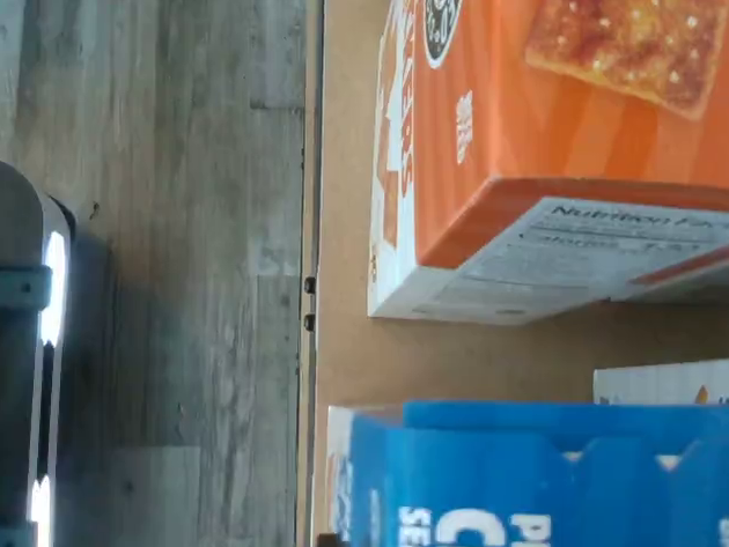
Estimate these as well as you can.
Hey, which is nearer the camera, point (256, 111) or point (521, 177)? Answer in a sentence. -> In this photo, of point (256, 111) and point (521, 177), the one closer to the camera is point (521, 177).
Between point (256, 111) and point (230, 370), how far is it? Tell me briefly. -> As the crow flies, point (230, 370) to point (256, 111) is 0.400 meters.
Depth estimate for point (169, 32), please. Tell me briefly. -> The scene depth at point (169, 32) is 1.101 meters.
